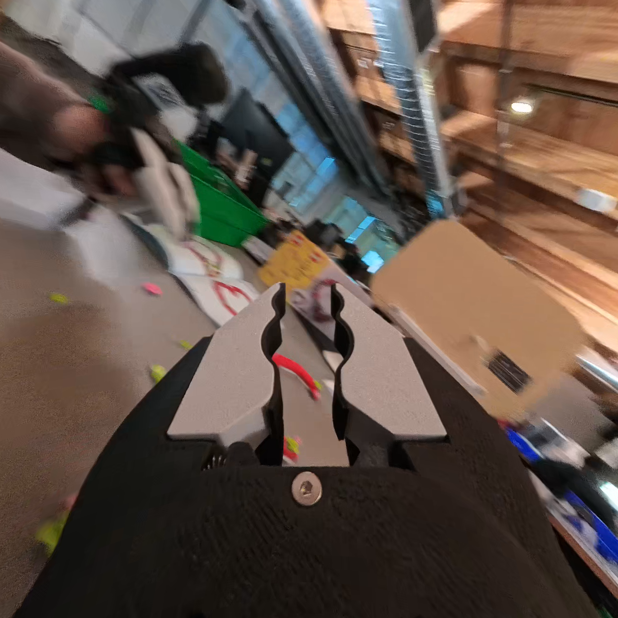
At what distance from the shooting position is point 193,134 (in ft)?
12.569

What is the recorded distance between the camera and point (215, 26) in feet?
15.303

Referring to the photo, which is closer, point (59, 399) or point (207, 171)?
point (59, 399)

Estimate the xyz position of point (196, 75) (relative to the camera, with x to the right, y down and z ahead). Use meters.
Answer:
(-0.106, -0.220, 0.244)

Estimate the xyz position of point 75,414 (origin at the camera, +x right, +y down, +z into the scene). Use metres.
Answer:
(-0.143, 0.064, 0.158)

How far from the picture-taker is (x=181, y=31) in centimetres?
430.8

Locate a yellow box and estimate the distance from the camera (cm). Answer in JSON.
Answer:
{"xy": [294, 264], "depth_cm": 58.4}

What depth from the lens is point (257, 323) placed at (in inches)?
4.02

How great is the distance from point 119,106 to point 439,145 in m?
4.152

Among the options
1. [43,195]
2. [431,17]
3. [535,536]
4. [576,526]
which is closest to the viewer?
[535,536]

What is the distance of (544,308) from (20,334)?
68.5cm

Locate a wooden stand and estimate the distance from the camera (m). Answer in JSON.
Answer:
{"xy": [468, 311], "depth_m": 0.487}

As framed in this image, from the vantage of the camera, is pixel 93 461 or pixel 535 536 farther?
pixel 93 461

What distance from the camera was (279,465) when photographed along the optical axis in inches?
9.36

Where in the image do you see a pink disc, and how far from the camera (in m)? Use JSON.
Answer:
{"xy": [152, 288], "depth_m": 0.293}

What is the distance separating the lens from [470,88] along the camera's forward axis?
3.253 m

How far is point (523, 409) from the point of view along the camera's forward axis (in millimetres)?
441

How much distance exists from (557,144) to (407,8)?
223.8 cm

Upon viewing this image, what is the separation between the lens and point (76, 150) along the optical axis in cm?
23.8

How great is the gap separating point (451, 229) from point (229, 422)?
1.909 feet
